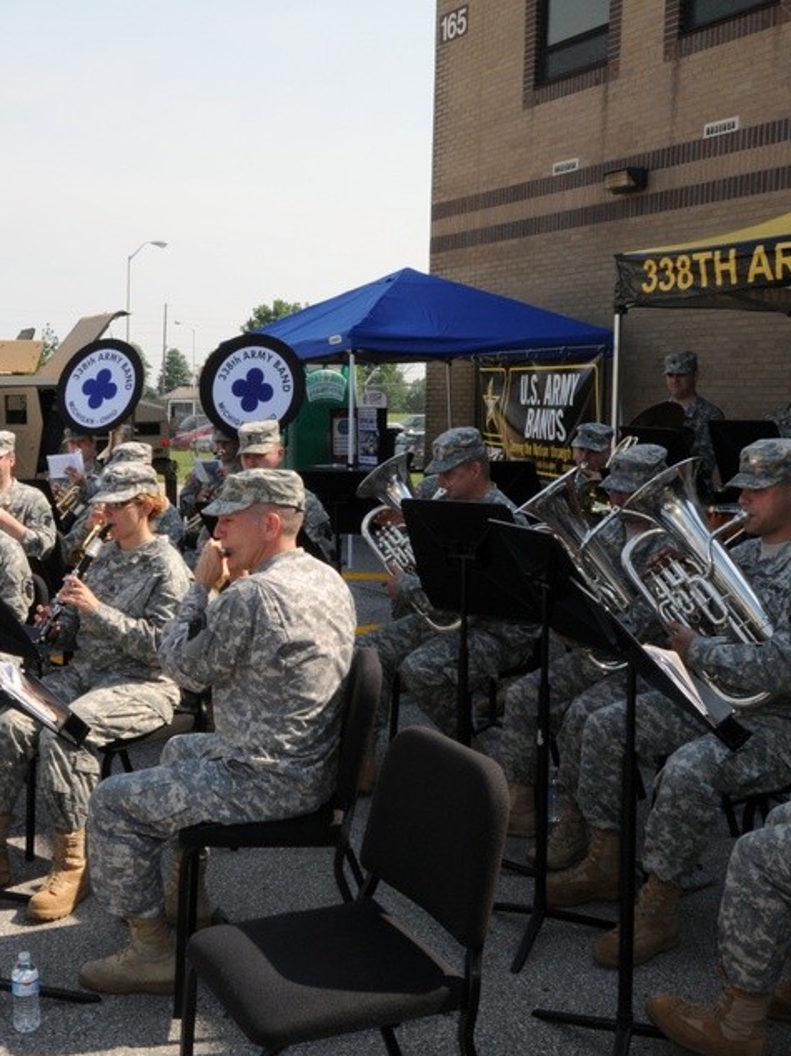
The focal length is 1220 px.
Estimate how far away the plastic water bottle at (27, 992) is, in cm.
389.3
